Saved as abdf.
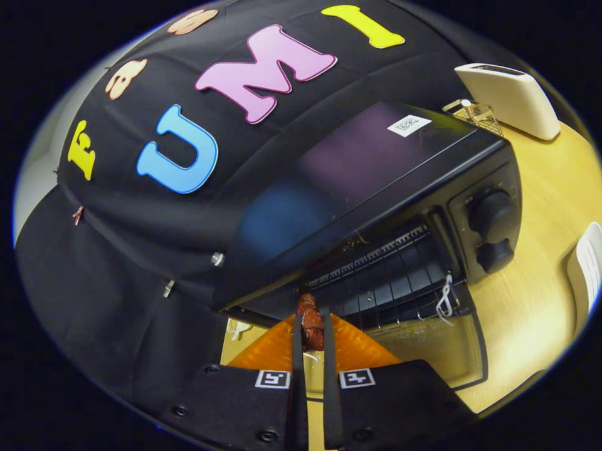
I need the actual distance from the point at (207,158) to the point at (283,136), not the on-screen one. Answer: Close to 27.2 centimeters.
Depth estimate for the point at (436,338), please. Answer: 17.0 centimeters.
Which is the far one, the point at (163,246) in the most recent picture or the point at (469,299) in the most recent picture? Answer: The point at (163,246) in the most recent picture, I'd say.
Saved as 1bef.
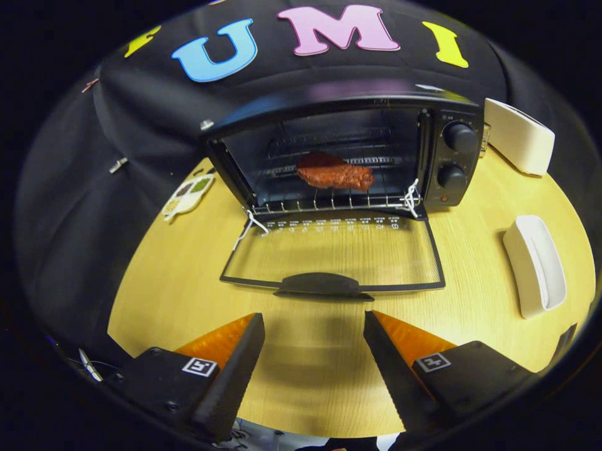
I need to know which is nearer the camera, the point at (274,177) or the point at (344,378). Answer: Looks like the point at (344,378).
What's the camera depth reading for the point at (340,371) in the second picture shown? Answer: Depth: 16.7 centimeters.
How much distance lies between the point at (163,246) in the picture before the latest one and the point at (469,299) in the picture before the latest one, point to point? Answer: About 109.3 centimeters.
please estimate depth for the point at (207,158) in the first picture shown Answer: Close to 61.4 centimeters.
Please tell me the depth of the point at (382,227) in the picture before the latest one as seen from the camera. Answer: The depth is 11.4 centimeters.
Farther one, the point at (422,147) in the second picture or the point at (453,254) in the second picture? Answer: That would be the point at (453,254) in the second picture.
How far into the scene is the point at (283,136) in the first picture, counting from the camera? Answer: Close to 57.4 centimeters.
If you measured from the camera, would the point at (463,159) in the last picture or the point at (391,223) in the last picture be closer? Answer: The point at (463,159) in the last picture is nearer.
